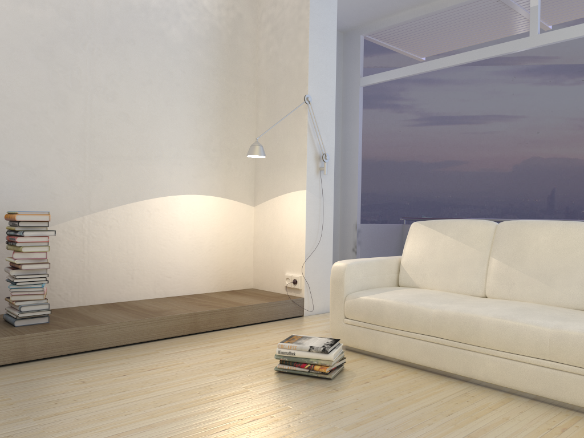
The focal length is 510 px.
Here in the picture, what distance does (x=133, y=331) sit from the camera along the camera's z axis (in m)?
3.28

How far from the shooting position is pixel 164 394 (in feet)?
7.86

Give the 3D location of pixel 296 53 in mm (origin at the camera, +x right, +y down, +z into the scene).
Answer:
(38, -1456, 4444)

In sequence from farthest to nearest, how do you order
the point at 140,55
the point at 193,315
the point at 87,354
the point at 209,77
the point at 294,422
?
the point at 209,77 > the point at 140,55 > the point at 193,315 > the point at 87,354 > the point at 294,422

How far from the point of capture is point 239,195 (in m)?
4.74

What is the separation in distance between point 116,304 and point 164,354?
3.12 feet

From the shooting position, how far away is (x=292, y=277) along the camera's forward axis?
14.5 feet

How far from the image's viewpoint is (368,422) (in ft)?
6.90

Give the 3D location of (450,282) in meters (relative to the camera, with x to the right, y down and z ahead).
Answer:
(1.04, 0.41, 3.30)

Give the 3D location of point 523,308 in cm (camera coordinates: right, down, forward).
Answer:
(122, 48, 267)

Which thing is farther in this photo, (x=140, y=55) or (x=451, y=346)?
(x=140, y=55)

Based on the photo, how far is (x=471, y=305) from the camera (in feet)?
9.09

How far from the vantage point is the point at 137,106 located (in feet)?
13.2

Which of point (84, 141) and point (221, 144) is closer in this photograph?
point (84, 141)

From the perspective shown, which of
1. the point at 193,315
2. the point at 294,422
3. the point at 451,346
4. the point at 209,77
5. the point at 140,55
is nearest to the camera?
the point at 294,422

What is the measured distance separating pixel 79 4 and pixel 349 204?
14.9 ft

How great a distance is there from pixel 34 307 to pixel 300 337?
1.64 m

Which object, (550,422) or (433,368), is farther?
(433,368)

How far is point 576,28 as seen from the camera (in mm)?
5158

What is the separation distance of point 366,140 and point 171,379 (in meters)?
8.61

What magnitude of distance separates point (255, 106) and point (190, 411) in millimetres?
3274

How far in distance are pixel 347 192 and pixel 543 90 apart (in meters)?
5.51

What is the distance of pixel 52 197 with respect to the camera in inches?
142
